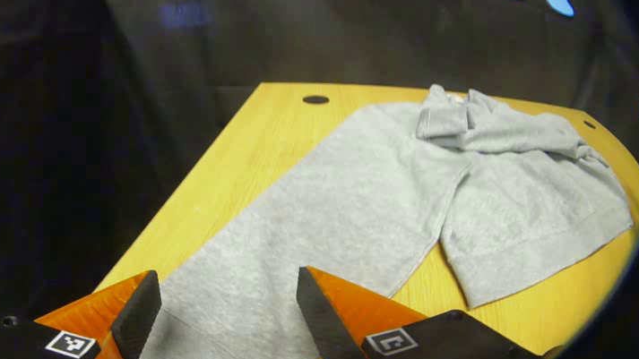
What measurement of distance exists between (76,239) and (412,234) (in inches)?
24.65

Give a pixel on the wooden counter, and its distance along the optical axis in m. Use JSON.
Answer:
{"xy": [238, 170], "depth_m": 0.314}

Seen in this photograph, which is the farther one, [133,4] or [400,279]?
[133,4]

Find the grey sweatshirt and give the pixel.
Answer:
[498, 197]

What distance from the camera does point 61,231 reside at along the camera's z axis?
38.7cm

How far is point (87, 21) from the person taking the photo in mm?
379

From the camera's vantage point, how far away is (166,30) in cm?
55.7

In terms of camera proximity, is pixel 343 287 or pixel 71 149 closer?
pixel 343 287

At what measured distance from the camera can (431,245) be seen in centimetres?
21.6

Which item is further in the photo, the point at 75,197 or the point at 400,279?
the point at 75,197

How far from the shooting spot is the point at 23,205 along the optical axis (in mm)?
276

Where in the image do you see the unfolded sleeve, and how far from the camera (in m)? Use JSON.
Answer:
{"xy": [283, 251], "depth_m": 0.209}

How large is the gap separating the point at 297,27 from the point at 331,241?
1.929 feet

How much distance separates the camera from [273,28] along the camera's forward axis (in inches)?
23.28

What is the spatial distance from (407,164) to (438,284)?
17.3cm

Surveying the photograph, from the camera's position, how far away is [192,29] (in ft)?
1.868

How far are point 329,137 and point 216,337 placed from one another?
303 millimetres

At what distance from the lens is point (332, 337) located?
101 millimetres

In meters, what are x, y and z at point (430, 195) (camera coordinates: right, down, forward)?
(0.110, 0.020, 0.267)

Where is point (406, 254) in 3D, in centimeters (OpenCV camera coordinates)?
(7.1, 6.6, 21.3)
